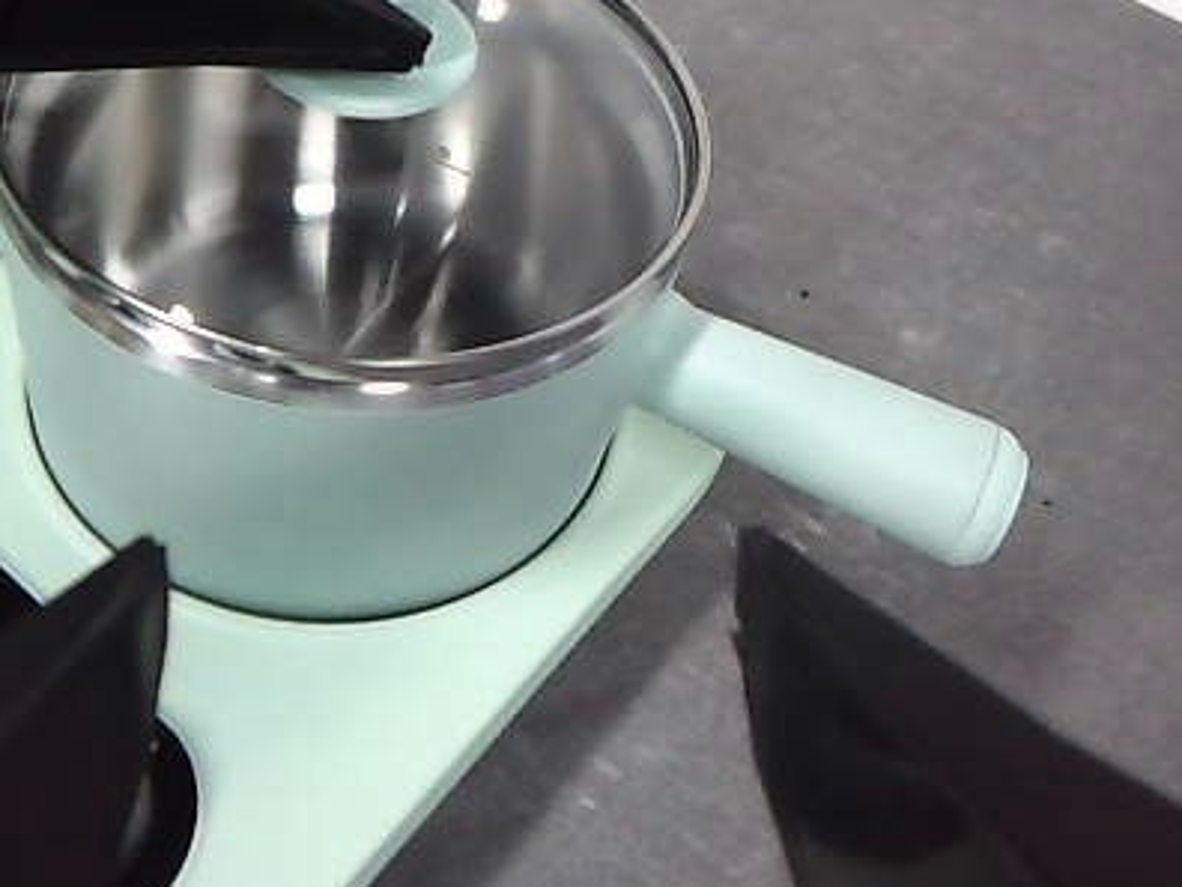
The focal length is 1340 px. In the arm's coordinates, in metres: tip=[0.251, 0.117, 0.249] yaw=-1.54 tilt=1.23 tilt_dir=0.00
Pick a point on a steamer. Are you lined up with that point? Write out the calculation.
Steamer: at (338, 440)
Going straight down, the gripper lands: below the picture
Error right in the picture ~ -0.013 m
Error up in the picture ~ 0.096 m
Picture right, in the arm's axes = (cos(yaw), sin(yaw)) = (cos(-1.54), sin(-1.54)) = (0.031, -1.000)
Picture up, in the arm's axes = (-sin(yaw), cos(yaw)) = (1.000, 0.031)
Move = error right * picture right + error up * picture up = -0.013 * (0.031, -1.000) + 0.096 * (1.000, 0.031) = (0.096, 0.016) m
New position = tip + move = (0.251, 0.117) + (0.096, 0.016) = (0.347, 0.133) m
Length of the move = sqrt(0.096**2 + 0.016**2) = 0.097 m
Lined up (within 0.02 m)? 0.097 >= 0.02, so no
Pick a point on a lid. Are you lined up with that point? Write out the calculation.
Lid: at (517, 126)
Going straight down, the gripper lands: below the picture
Error right in the picture ~ 0.023 m
Error up in the picture ~ 0.192 m
Picture right, in the arm's axes = (cos(yaw), sin(yaw)) = (cos(-1.54), sin(-1.54)) = (0.031, -1.000)
Picture up, in the arm's axes = (-sin(yaw), cos(yaw)) = (1.000, 0.031)
Move = error right * picture right + error up * picture up = 0.023 * (0.031, -1.000) + 0.192 * (1.000, 0.031) = (0.193, -0.017) m
New position = tip + move = (0.251, 0.117) + (0.193, -0.017) = (0.444, 0.100) m
Length of the move = sqrt(0.193**2 + (-0.017)**2) = 0.194 m
Lined up (within 0.02 m)? 0.194 >= 0.02, so no
